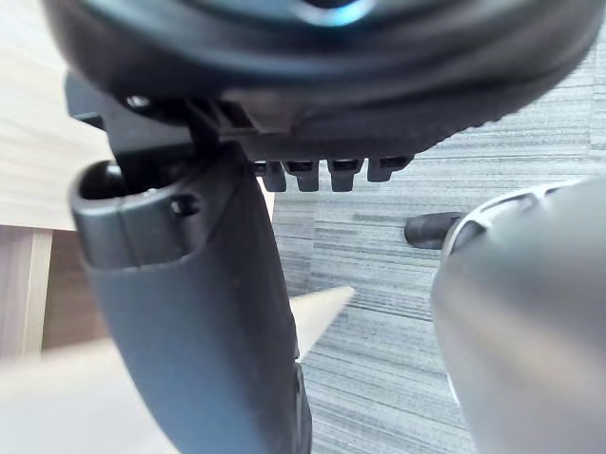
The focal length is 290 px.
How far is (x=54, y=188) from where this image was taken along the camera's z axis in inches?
12.49

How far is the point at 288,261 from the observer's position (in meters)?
0.69

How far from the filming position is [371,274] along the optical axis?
60.5 centimetres

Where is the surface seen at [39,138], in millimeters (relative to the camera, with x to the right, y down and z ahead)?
(-281, -95, 308)

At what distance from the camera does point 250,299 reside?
0.06 meters

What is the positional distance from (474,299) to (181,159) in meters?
0.18

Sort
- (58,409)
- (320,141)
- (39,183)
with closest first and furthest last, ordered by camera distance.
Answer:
(320,141)
(58,409)
(39,183)

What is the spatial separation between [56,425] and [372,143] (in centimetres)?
19.2

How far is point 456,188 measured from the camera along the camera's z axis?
1.803ft

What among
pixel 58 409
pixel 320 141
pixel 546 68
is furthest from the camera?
pixel 58 409

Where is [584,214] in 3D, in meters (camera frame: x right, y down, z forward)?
(0.162, -0.007, 0.160)

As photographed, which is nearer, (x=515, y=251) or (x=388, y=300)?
(x=515, y=251)

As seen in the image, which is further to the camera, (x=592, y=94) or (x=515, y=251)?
(x=592, y=94)

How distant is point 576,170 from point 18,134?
0.78m

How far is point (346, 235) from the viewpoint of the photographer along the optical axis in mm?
636

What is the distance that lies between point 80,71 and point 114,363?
0.545ft

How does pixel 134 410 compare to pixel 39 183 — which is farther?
pixel 39 183

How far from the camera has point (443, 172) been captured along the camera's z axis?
1.842 feet

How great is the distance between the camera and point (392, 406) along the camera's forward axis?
56.7 cm

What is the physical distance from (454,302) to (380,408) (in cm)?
51.1

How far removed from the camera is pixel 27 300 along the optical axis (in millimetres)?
303

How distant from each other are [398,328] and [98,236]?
60.8 cm

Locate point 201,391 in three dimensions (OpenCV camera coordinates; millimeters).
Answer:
(-22, 36, 62)
